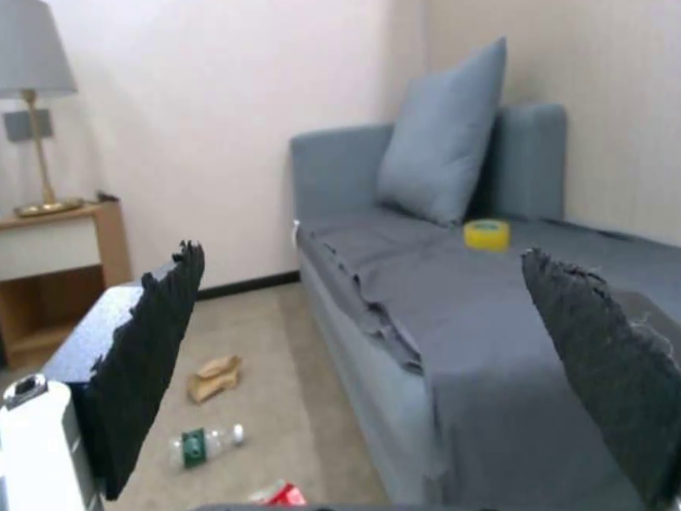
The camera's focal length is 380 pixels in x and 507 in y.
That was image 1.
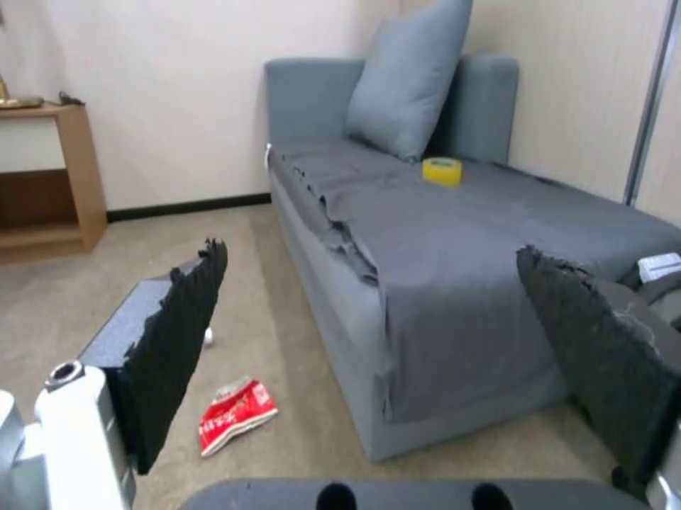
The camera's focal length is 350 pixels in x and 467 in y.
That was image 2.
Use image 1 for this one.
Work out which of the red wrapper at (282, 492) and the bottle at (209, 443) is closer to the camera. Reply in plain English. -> Comparing the red wrapper at (282, 492) and the bottle at (209, 443), the smaller distance from the camera belongs to the red wrapper.
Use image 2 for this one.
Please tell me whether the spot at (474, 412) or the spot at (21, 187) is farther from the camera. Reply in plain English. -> Of the spot at (474, 412) and the spot at (21, 187), the camera is farther from the spot at (21, 187).
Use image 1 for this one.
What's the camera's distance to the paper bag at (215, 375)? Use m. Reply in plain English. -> The depth of the paper bag at (215, 375) is 1.20 m.
